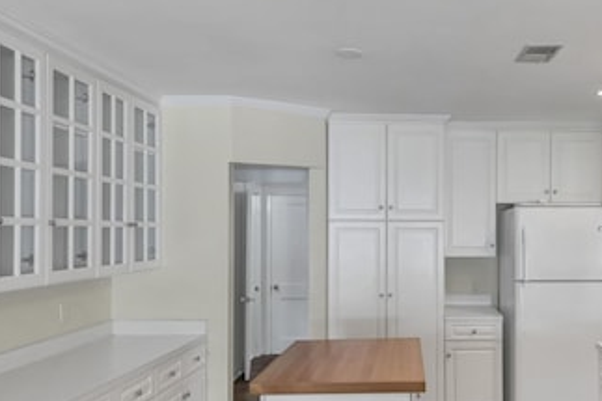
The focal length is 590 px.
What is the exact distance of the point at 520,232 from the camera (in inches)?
166

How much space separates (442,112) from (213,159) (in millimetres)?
1656

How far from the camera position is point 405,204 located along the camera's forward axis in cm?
444

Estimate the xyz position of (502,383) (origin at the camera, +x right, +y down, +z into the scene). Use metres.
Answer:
(1.56, 1.42, 4.37)

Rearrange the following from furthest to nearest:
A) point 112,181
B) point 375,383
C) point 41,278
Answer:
point 112,181, point 41,278, point 375,383

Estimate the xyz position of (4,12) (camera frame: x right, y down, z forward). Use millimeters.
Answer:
(-1126, -725, 2619)

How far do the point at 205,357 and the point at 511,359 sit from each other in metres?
2.23

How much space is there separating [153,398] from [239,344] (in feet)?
9.36

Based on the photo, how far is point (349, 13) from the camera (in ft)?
8.03

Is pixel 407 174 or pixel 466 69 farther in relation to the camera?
pixel 407 174

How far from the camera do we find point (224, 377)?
3.94m

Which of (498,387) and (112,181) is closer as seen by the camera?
(112,181)

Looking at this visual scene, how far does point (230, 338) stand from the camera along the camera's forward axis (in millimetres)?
3985

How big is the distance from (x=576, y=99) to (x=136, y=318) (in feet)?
10.6

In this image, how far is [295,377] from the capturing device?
7.91 feet

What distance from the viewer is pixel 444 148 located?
4492mm

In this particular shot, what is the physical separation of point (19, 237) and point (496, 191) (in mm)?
3293

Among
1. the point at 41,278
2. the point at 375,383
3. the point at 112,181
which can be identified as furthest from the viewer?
the point at 112,181

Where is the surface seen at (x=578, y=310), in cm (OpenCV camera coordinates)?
(206, 82, 411)

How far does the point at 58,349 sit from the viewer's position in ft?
11.3

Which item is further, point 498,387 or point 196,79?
point 498,387

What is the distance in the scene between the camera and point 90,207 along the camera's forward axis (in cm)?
332

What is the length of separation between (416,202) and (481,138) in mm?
791
